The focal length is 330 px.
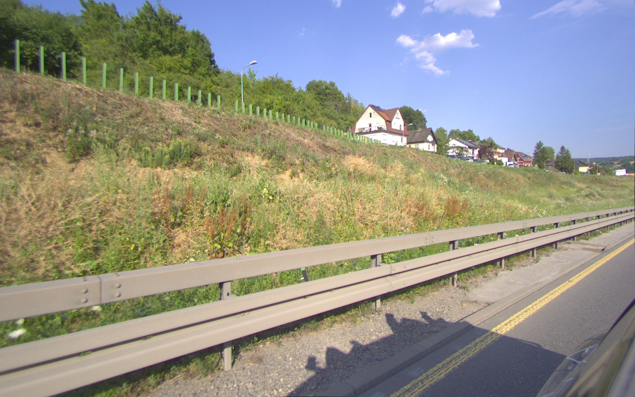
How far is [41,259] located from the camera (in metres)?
4.32

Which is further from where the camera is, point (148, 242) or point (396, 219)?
point (396, 219)

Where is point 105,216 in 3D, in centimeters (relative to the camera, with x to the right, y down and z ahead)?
(-328, 33, 519)

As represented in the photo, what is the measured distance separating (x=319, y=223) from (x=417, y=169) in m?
16.6

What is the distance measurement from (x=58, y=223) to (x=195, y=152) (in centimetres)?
618

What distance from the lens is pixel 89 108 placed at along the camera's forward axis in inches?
354

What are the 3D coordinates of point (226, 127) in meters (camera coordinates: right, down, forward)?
(-3.56, -2.66, 13.48)

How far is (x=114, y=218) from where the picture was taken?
5038 mm

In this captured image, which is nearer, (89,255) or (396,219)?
(89,255)

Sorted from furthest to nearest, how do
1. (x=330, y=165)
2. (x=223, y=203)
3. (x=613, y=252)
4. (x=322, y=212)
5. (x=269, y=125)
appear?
1. (x=269, y=125)
2. (x=330, y=165)
3. (x=613, y=252)
4. (x=322, y=212)
5. (x=223, y=203)

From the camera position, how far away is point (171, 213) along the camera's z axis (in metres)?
5.71

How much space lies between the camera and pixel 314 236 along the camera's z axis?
6682 mm

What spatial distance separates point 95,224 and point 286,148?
31.9 feet

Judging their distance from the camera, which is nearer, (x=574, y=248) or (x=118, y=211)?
(x=118, y=211)

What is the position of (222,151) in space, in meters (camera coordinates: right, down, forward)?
(-3.22, -1.47, 11.61)

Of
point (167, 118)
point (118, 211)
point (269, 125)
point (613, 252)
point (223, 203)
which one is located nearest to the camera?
point (118, 211)

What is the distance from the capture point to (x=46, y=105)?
8.16m

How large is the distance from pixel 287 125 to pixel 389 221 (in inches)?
419

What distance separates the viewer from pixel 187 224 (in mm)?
5825

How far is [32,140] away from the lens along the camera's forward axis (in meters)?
7.61

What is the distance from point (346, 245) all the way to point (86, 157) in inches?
272

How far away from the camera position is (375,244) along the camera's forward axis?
760cm

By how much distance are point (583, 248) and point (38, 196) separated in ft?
40.1
